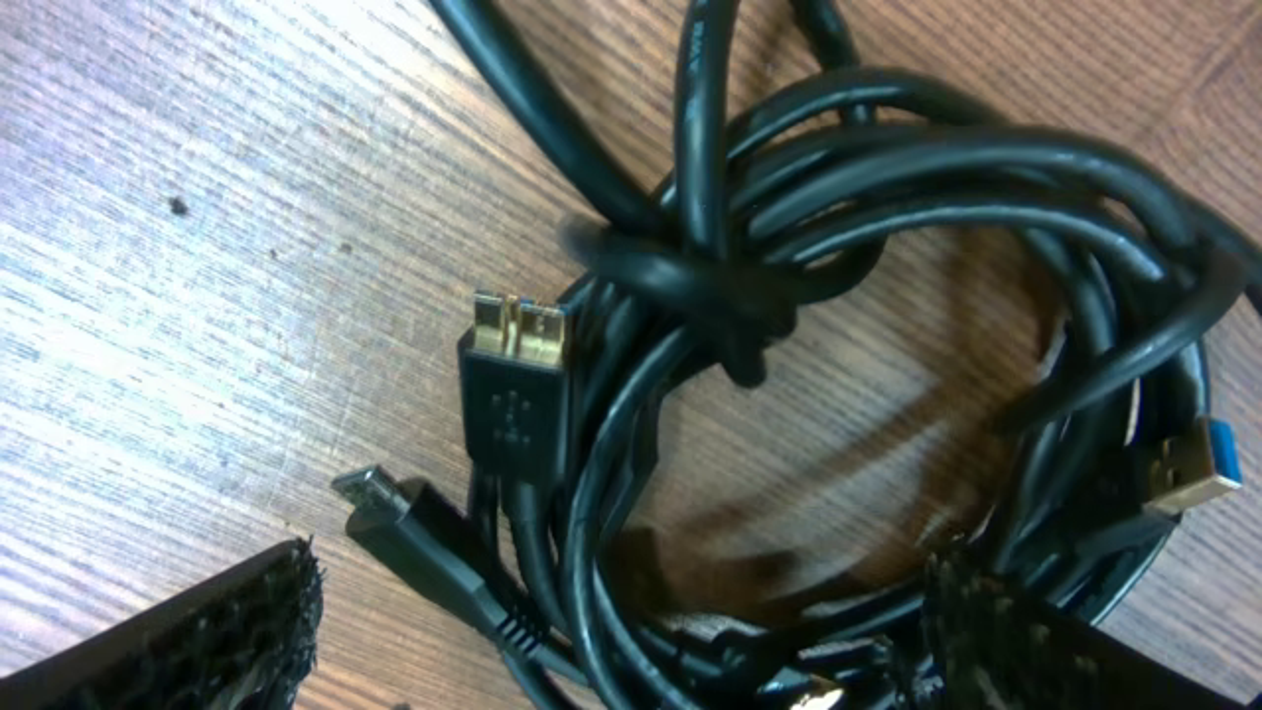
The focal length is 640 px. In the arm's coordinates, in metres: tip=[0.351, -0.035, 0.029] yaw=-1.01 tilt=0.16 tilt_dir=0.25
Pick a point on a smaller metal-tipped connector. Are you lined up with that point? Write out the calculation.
Smaller metal-tipped connector: at (1193, 474)
Spot straight below the gripper: (621, 515)
Error right in the picture ~ 0.089 m
Error up in the picture ~ 0.015 m
Picture right, in the arm's axes = (cos(yaw), sin(yaw)) = (cos(-1.01), sin(-1.01)) = (0.532, -0.847)
Picture up, in the arm's axes = (-sin(yaw), cos(yaw)) = (0.847, 0.532)
Move = error right * picture right + error up * picture up = 0.089 * (0.532, -0.847) + 0.015 * (0.847, 0.532) = (0.060, -0.067) m
Target = tip + move = (0.351, -0.035) + (0.060, -0.067) = (0.411, -0.102) m
Distance to move = sqrt(0.060**2 + (-0.067)**2) = 0.090 m
Lined up (within 0.02 m)? 0.090 >= 0.02, so no
